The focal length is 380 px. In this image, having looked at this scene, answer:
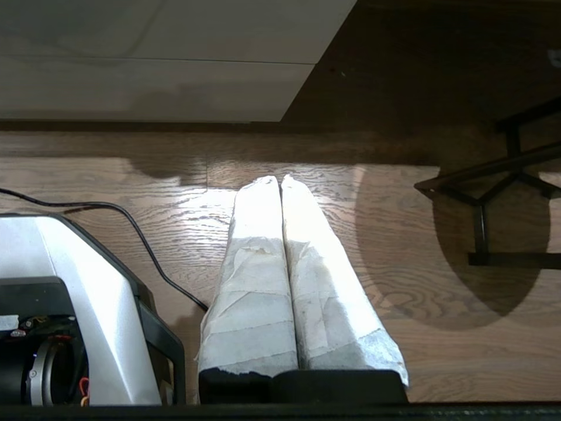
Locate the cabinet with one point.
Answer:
[104, 58]

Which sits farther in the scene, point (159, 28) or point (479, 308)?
point (479, 308)

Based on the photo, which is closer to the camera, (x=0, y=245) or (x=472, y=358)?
(x=0, y=245)

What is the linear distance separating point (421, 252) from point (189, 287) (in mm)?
553

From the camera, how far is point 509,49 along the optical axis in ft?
3.427

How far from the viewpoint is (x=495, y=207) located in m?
0.991

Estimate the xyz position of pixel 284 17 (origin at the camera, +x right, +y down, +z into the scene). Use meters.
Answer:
(0.004, -0.235, 0.457)

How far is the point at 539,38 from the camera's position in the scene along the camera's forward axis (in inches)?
42.10

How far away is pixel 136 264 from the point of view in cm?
78.5

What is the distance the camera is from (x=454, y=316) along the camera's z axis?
0.935 m

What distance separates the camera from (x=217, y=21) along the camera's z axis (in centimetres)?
45.8

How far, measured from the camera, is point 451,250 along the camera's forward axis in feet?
3.115

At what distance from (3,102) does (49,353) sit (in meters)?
0.451

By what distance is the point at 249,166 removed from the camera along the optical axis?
858 millimetres

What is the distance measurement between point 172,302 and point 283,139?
17.52 inches

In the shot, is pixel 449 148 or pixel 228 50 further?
pixel 449 148

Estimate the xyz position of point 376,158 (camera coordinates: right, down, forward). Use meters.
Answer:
(0.227, -0.125, 0.928)

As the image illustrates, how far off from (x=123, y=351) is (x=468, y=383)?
0.808 metres
